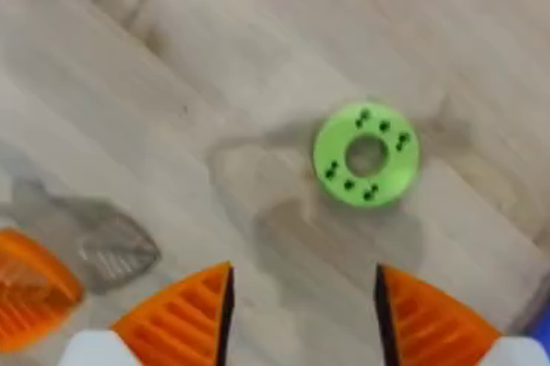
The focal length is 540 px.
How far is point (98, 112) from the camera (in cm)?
45.8
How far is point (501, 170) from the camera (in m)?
0.481
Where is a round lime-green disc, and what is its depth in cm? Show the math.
Position in the image: (365, 118)
Endpoints: (329, 118), (403, 192)
Apparent size = sqrt((403 - 329)^2 + (192 - 118)^2) = 105 px
Real size: about 8.8 cm
Distance = focal length * real size / apparent size = 540 * 8.8 / 105 = 45.3 cm
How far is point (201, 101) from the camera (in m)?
0.459
